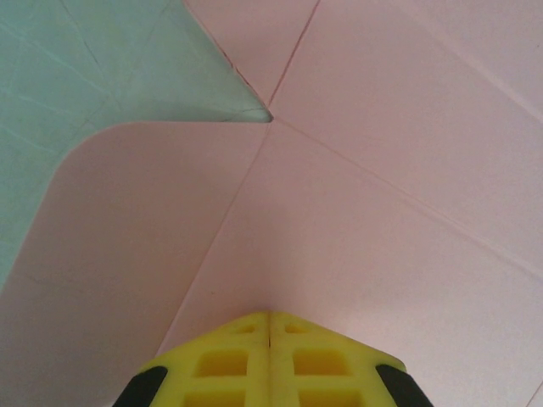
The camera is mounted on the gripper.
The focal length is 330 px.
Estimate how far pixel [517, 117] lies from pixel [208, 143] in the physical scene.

The distance is about 92 mm.

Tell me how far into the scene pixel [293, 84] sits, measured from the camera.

Somewhere near 82 mm.

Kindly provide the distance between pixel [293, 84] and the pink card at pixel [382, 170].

34 mm or so.

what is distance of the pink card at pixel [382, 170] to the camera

Looks like 92 mm.

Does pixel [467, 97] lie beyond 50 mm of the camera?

yes

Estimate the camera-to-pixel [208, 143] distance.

It's roughly 80 mm from the lens.

